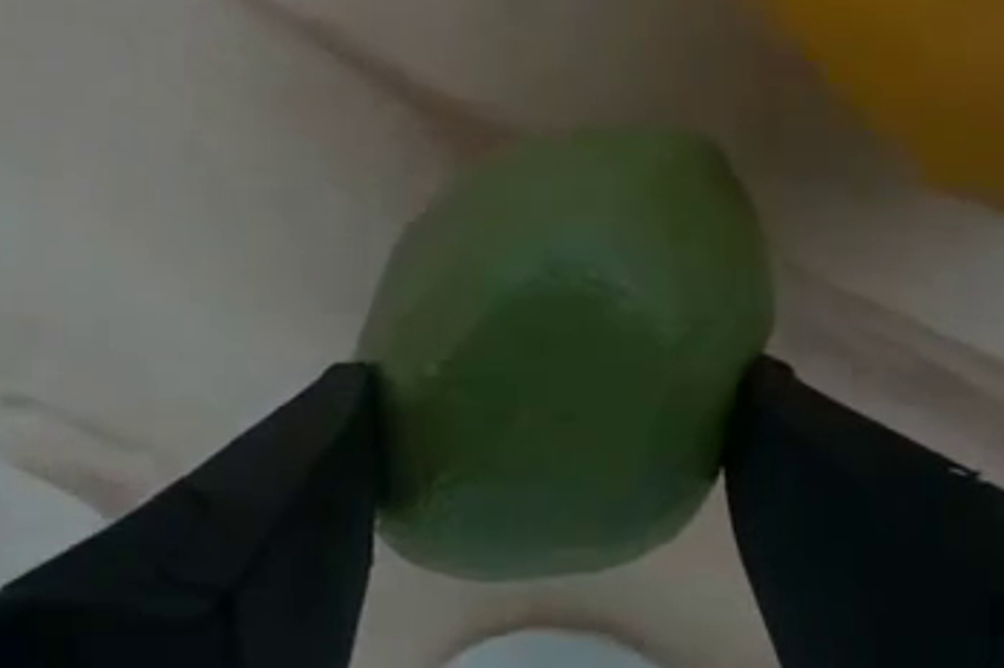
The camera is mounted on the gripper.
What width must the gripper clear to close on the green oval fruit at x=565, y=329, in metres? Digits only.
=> 0.040
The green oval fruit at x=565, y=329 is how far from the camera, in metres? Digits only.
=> 0.091
